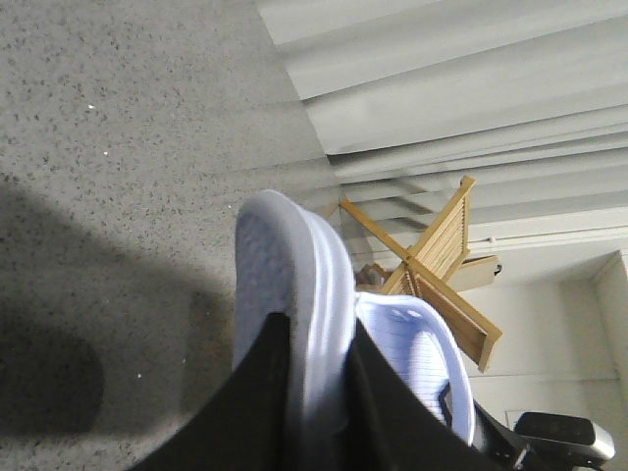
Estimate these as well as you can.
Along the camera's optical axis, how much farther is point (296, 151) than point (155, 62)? 0.365 m
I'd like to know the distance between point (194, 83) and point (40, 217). 0.215 m
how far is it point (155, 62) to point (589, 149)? 0.870 m
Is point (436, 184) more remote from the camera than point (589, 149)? yes
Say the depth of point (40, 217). 0.238 m
